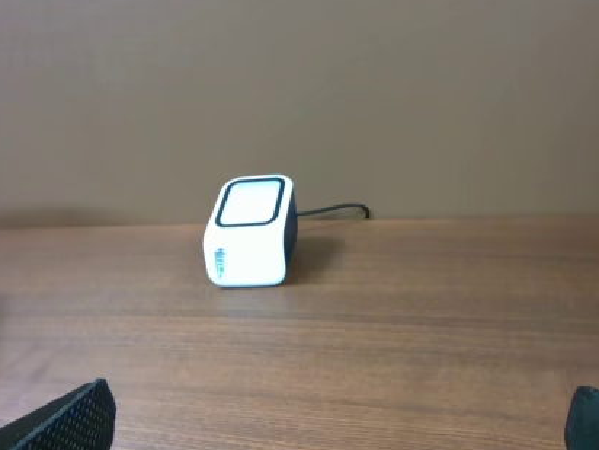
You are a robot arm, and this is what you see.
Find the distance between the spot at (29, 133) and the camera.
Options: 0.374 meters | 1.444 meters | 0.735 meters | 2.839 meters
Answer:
0.735 meters
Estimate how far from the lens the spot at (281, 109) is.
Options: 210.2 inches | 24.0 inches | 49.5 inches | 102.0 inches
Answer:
24.0 inches
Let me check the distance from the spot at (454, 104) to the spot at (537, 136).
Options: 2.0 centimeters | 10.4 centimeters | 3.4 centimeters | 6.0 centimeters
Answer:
10.4 centimeters
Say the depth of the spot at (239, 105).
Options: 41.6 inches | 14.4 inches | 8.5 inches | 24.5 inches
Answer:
24.5 inches
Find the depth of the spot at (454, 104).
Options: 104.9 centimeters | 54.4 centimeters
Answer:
54.4 centimeters
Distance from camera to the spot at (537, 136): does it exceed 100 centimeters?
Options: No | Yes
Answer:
No
